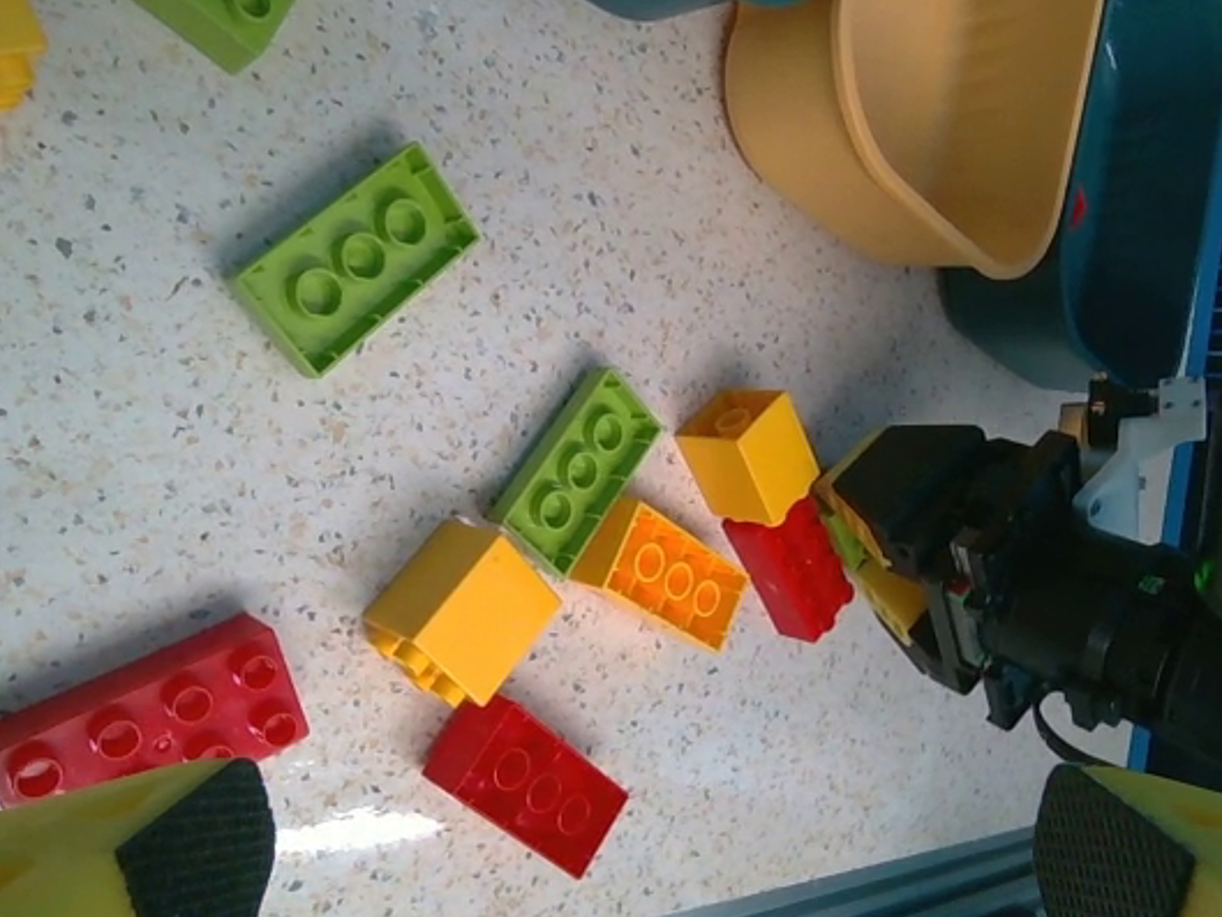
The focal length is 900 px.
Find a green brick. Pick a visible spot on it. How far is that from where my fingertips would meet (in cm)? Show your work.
Where the fingertips would meet: pixel (651, 809), depth ≈ 9.3 cm
Green brick: pixel (324, 289), depth ≈ 23.3 cm
Forward = object depth - fingertip depth = 23.3 - 9.3 = 14.0 cm
Right of the fingertips ≈ -8.3 cm
Down from the fingertips ≈ -8.3 cm
Distance = √(forward² + right² + down²) = √(14.0² + (-8.3)² + (-8.3)²) = 18.3 cm
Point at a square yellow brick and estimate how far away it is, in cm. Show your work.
Location: (463, 613)
Edges: (409, 676), (516, 551)
Apparent size = √((516 - 409)² + (676 - 551)²) = 165 px
Actual size ≈ 4.4 cm
Depth = focal length × actual size / apparent size = 900 × 4.4 / 165 = 24.0 cm
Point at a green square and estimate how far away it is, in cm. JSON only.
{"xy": [555, 504], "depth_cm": 29.0}
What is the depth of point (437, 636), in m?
0.239
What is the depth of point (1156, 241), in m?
0.508
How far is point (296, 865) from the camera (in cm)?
25.0
